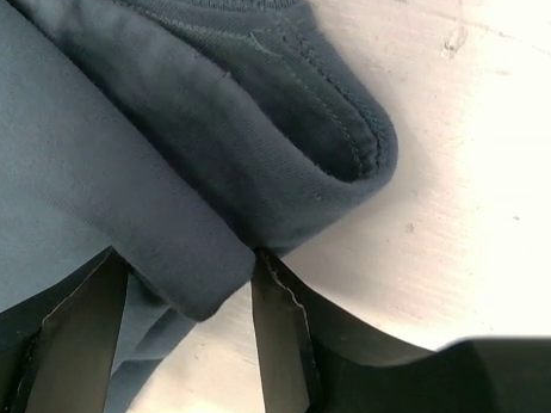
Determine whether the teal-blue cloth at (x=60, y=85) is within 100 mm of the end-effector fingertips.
yes
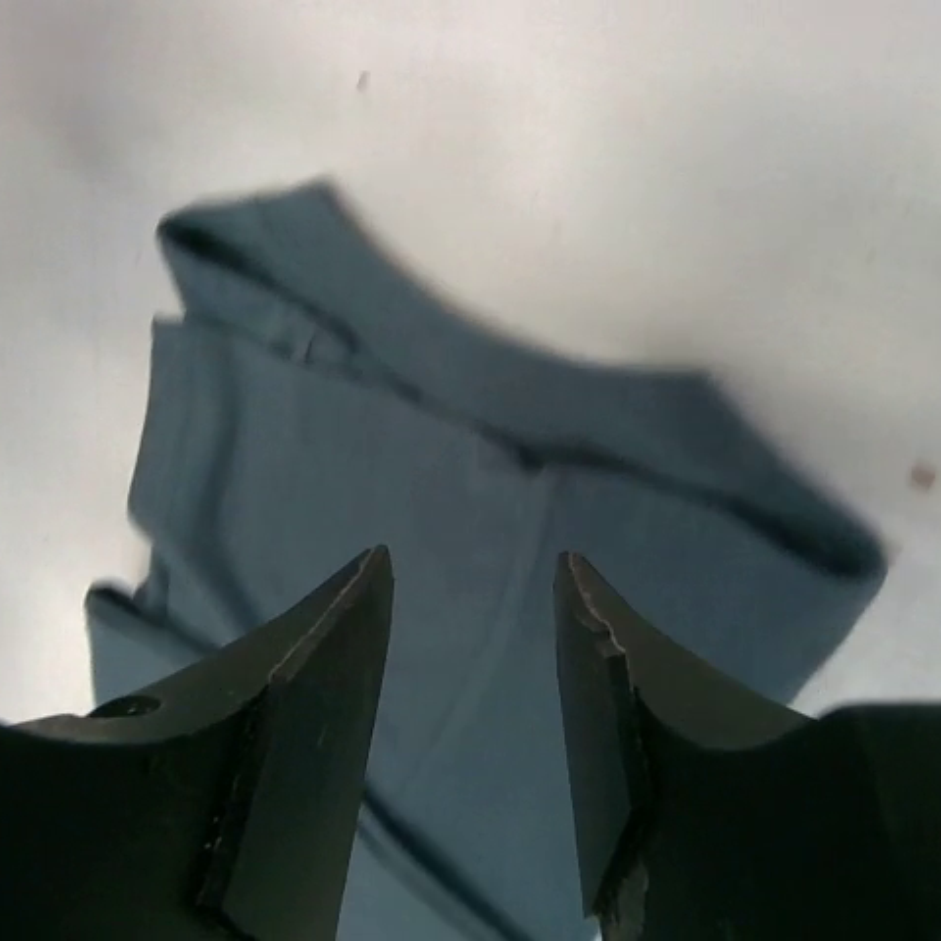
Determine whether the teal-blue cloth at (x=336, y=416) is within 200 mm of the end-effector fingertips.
yes
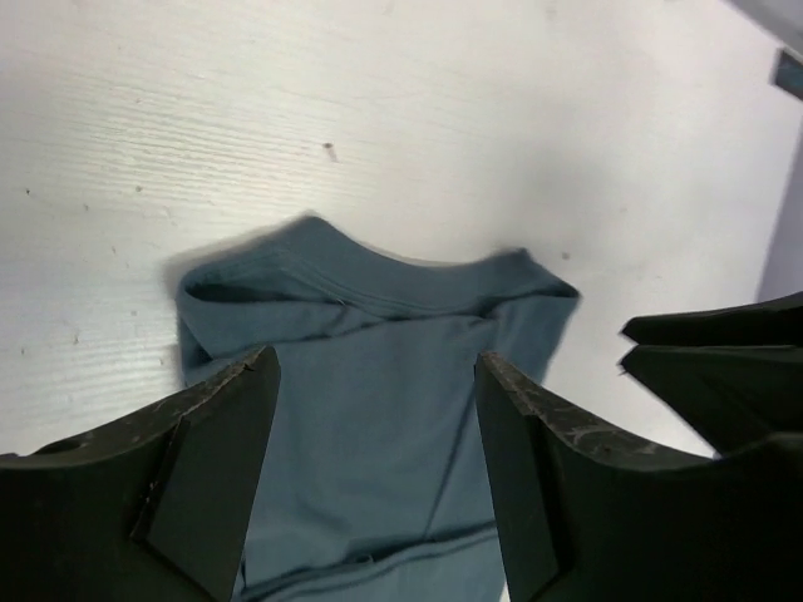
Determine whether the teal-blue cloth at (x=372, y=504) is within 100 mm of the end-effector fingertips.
no
